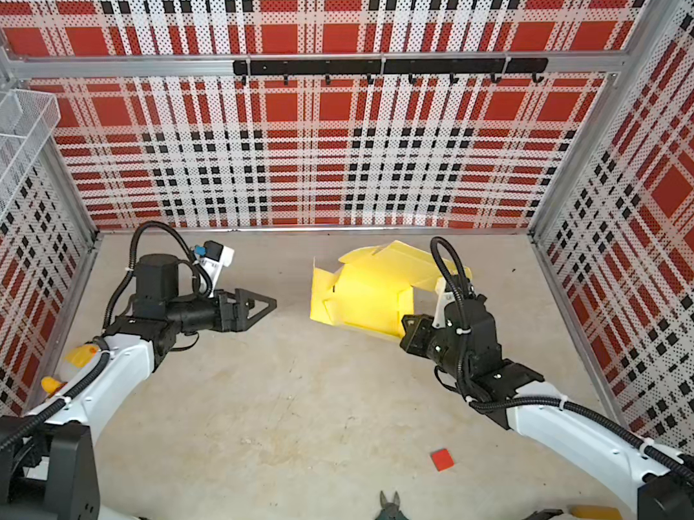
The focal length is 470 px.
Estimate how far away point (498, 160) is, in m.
1.13
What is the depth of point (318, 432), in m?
0.90
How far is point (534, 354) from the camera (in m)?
0.67
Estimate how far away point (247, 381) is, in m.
0.96
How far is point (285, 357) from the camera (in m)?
1.00
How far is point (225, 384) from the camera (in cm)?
96.7
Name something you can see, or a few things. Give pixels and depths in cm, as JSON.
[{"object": "small red square block", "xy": [442, 458], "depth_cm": 86.8}]
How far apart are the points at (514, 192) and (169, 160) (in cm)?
85.5
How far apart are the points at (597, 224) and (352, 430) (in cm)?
70.3
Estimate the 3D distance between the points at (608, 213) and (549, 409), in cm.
65.0
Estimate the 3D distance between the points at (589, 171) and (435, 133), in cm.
35.8
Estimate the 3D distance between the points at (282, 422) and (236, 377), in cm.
13.7
